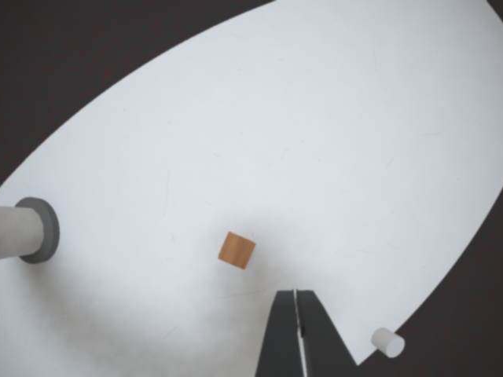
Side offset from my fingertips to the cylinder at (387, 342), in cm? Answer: That's 14.8 cm right.
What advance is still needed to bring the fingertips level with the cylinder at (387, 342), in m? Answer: About 0.156 m along the axis.
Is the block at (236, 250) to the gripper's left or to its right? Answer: The answer is left.
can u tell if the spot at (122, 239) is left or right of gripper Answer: Pretty sure it's left.
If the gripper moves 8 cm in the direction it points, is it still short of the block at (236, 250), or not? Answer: Yes
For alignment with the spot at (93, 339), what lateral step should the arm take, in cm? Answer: Maybe 24.4 cm left.
